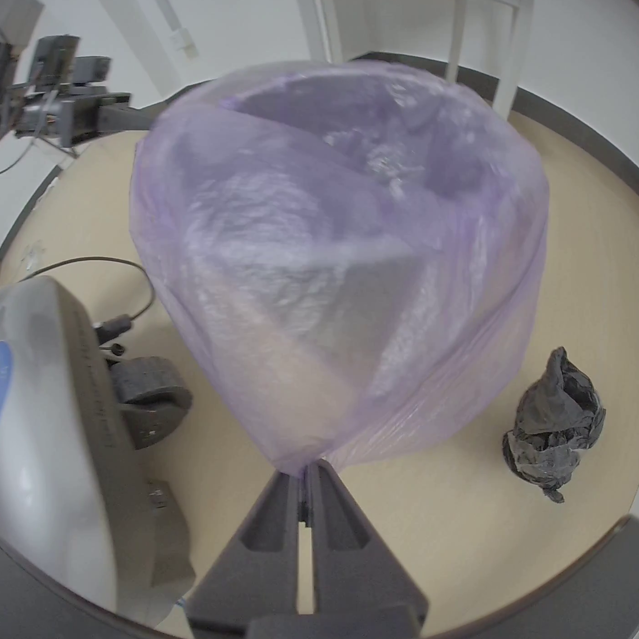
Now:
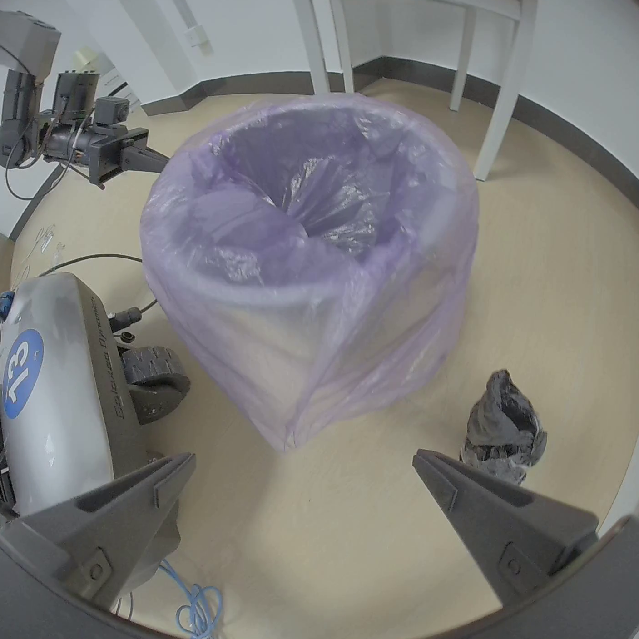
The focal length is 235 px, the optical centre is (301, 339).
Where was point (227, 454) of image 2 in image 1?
[242, 477]
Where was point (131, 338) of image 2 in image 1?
[121, 350]
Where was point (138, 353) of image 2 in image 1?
[130, 365]
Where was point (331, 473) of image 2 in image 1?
[366, 487]
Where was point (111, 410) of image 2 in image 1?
[99, 437]
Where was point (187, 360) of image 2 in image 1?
[187, 372]
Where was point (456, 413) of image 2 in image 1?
[493, 406]
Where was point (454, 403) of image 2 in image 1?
[490, 395]
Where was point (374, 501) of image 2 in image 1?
[416, 512]
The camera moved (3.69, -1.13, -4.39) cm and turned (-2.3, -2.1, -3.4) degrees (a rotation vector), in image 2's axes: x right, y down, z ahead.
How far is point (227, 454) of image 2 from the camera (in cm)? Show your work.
Match in image 1: (242, 477)
Lens distortion: too large to triangulate
Depth by eye: about 33.9 cm
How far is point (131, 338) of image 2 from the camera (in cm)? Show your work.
Match in image 1: (121, 350)
Lens distortion: too large to triangulate
Depth by eye: about 37.1 cm
